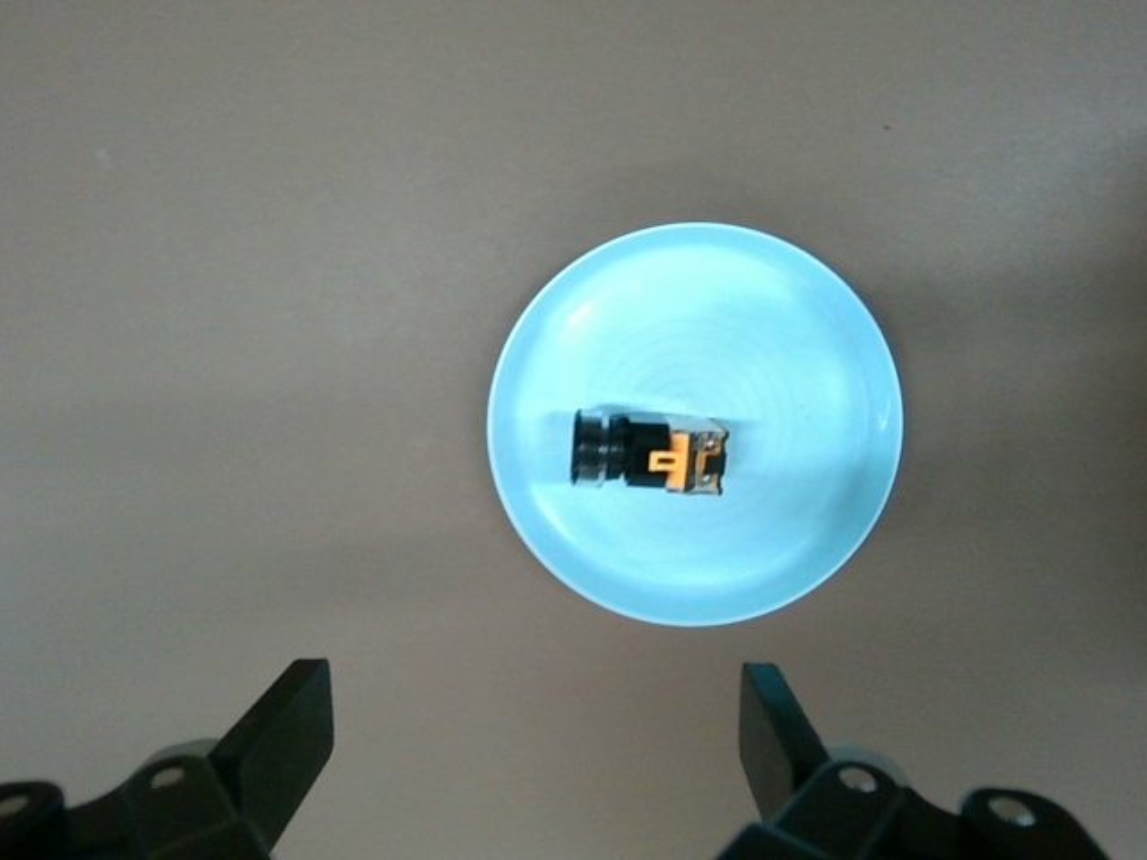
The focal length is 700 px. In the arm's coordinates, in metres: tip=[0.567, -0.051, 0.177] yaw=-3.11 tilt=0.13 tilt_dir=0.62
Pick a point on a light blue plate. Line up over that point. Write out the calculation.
Light blue plate: at (714, 321)
Spot straight below the gripper: (598, 504)
Gap right in the image ~ 0.055 m
Gap up in the image ~ 0.087 m
Image right, in the arm's axes = (cos(yaw), sin(yaw)) = (cos(-3.11), sin(-3.11)) = (-1.000, -0.032)
Image up, in the arm's axes = (-sin(yaw), cos(yaw)) = (0.032, -1.000)
Move = gap right * image right + gap up * image up = 0.055 * (-1.000, -0.032) + 0.087 * (0.032, -1.000) = (-0.052, -0.089) m
Target = tip + move = (0.567, -0.051) + (-0.052, -0.089) = (0.515, -0.140) m
Distance to move = sqrt((-0.052)**2 + (-0.089)**2) = 0.103 m
Lined up to begin with (within 0.02 m)? 0.103 >= 0.02, so no
